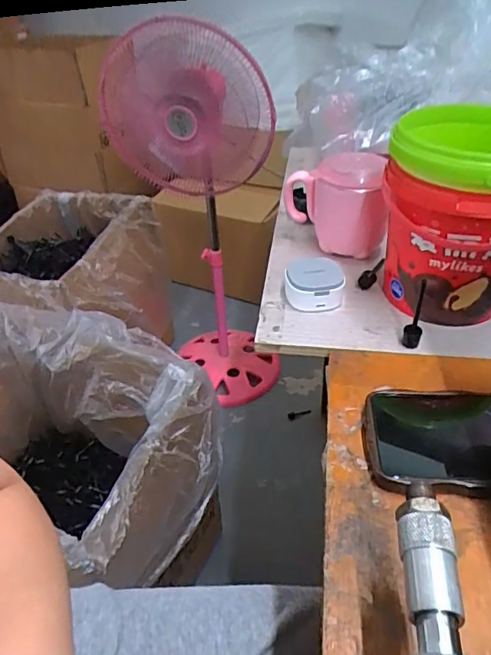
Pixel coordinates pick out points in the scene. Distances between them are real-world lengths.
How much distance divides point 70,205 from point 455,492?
1305mm

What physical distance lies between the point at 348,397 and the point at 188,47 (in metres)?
0.794

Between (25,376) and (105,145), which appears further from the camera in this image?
(105,145)

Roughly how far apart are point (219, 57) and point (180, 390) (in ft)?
2.040

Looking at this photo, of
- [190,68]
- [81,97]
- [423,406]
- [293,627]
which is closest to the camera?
[293,627]

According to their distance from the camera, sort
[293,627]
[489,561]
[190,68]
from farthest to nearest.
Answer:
[190,68], [293,627], [489,561]

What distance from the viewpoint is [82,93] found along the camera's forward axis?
1.597 meters

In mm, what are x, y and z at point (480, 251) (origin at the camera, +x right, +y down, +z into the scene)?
(181, -59, 393)

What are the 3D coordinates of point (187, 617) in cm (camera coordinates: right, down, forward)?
(-4.7, 23.4, 41.1)

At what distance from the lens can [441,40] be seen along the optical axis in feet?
2.324

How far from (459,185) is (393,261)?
3.93 inches

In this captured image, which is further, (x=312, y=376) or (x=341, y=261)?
(x=312, y=376)

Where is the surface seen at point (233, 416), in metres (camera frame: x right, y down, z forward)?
(-0.031, 0.236, 1.346)

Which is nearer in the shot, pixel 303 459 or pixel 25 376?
pixel 25 376

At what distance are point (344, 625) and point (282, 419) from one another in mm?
1062

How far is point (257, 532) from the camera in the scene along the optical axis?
47.69 inches

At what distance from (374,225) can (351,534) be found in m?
0.340

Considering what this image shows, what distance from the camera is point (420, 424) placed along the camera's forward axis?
52.0 cm

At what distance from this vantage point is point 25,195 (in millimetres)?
1812

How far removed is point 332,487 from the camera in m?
0.326

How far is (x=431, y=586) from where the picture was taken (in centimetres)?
20.5

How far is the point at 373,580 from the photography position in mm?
277

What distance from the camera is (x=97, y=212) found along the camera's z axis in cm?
136.7
